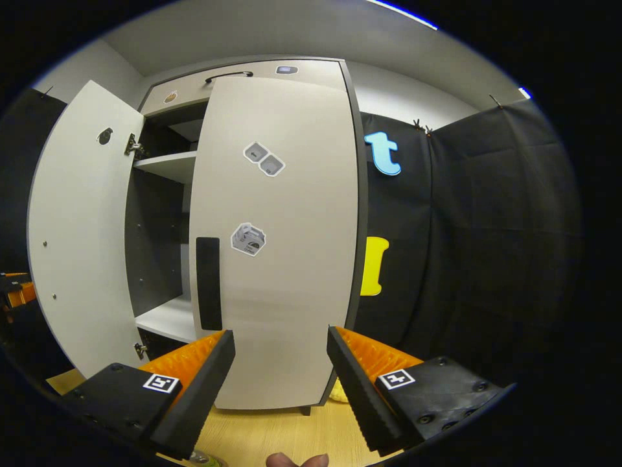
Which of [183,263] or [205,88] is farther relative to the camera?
[183,263]

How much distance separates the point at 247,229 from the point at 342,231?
0.146 meters

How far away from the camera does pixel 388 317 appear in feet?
3.182

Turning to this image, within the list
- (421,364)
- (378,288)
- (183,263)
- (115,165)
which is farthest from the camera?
(378,288)

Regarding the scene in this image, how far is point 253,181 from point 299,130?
0.431 ft

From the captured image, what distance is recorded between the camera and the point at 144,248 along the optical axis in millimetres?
413

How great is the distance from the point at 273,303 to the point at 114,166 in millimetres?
456

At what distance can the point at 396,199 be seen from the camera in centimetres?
96.5

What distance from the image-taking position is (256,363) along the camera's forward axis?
31.5cm

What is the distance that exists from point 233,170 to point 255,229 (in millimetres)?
119

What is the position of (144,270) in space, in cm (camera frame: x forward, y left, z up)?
(41.1, 43.5, -11.1)

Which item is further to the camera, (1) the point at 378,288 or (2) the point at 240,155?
(1) the point at 378,288

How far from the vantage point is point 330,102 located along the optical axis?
324 mm

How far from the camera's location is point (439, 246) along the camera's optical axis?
925mm

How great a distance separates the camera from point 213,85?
321mm

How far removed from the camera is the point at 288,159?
314 mm

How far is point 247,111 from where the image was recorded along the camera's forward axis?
31.2cm

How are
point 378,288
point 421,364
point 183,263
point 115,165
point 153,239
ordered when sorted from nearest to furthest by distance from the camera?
1. point 421,364
2. point 115,165
3. point 153,239
4. point 183,263
5. point 378,288

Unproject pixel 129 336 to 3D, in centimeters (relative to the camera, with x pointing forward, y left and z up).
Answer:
(29.7, 42.6, -29.0)

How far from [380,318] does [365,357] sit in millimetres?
1017

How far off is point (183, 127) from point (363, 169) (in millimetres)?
529

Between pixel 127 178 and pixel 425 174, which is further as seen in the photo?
pixel 425 174

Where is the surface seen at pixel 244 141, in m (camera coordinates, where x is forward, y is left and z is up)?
(0.310, 0.107, 0.180)
